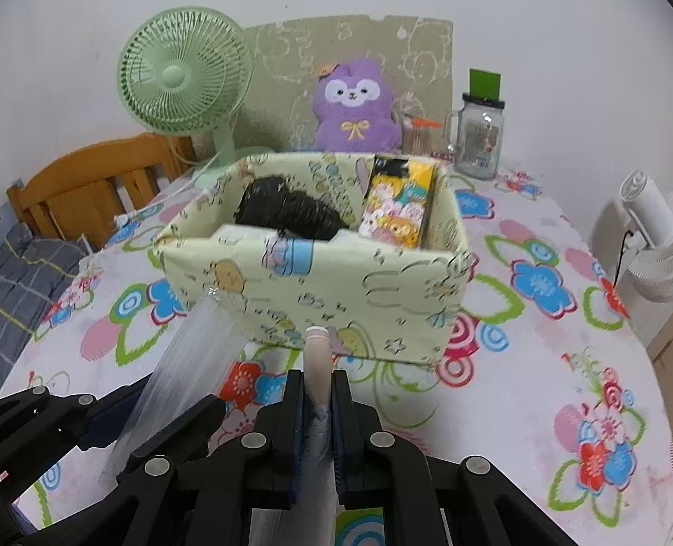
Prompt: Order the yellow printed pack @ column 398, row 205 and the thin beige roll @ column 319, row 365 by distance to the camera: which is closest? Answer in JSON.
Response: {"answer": "thin beige roll"}

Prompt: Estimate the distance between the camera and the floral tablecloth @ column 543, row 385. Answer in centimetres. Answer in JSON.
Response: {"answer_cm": 18.6}

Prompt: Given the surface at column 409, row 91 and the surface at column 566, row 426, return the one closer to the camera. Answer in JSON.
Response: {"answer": "surface at column 566, row 426"}

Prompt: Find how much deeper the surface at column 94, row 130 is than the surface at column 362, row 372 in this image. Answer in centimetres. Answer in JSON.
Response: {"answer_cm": 37.1}

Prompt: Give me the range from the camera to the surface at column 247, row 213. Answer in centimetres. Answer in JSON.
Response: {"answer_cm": 23.1}

